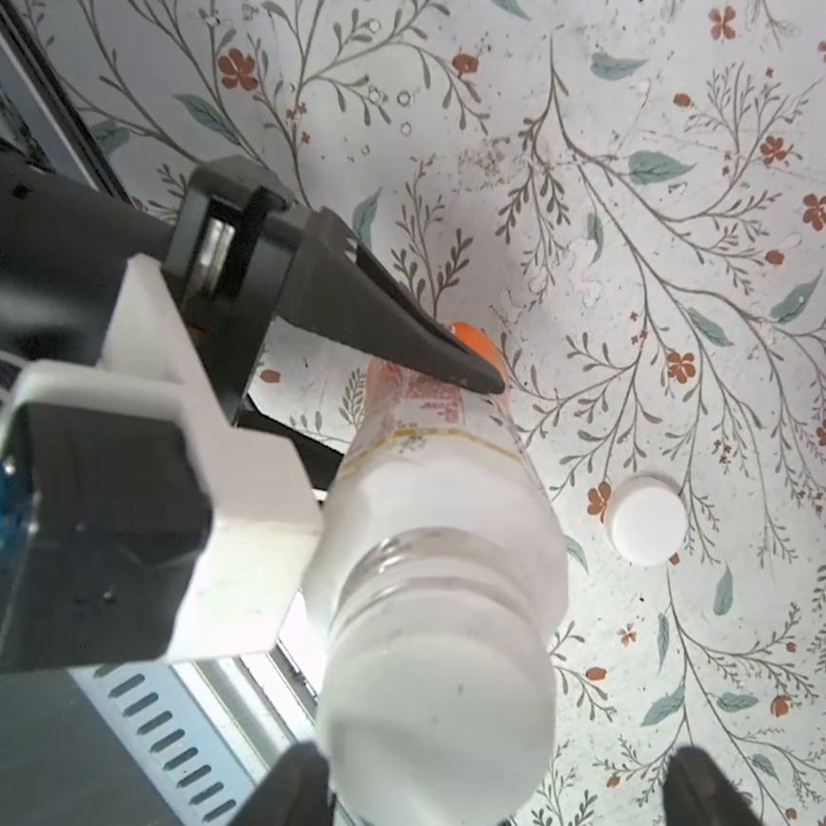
With the gripper opened to 5.4 centimetres, will the white cap at column 647, row 519 fit between the fingers? Answer yes or no.
Answer: yes
The white cap at column 647, row 519 — depth in centimeters?
Answer: 31.8 centimetres
